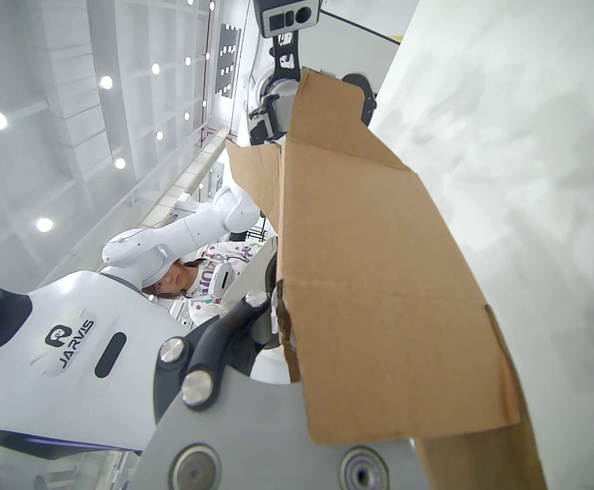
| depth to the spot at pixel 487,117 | 0.217 m |
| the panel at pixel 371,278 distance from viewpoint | 0.066 m |
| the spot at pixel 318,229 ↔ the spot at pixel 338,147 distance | 0.049 m |
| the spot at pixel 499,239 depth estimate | 0.186 m |
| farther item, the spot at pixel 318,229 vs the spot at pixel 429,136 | The spot at pixel 429,136 |
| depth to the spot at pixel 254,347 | 0.079 m |
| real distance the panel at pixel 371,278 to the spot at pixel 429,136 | 0.330 m |
